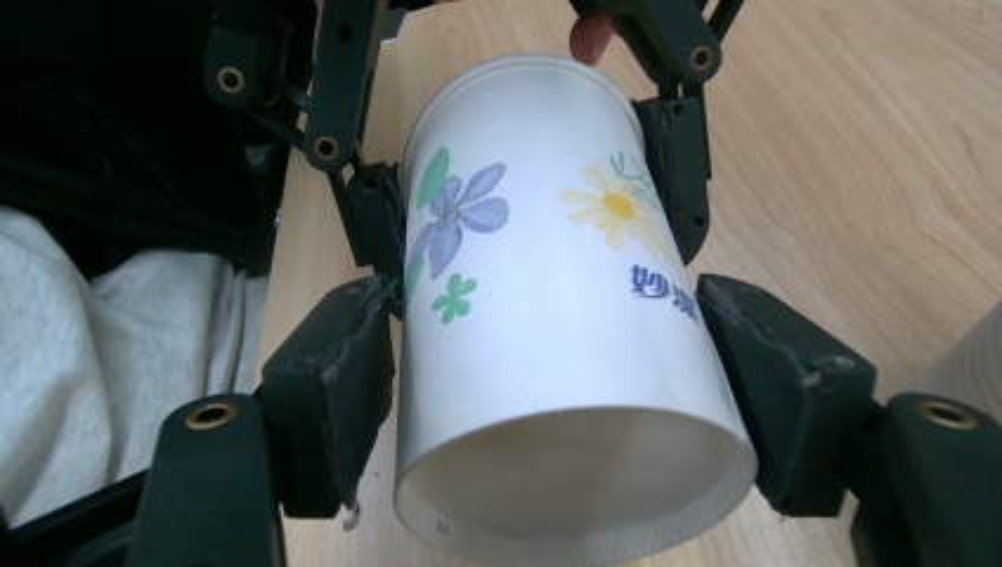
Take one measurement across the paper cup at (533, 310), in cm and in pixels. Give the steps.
True span ≈ 4.4 cm
Edges: (407, 310), (698, 310)
Span in the image = 698 − 407 = 291 px
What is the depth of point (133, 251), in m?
0.30
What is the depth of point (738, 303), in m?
0.08
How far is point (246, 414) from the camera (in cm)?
6.5
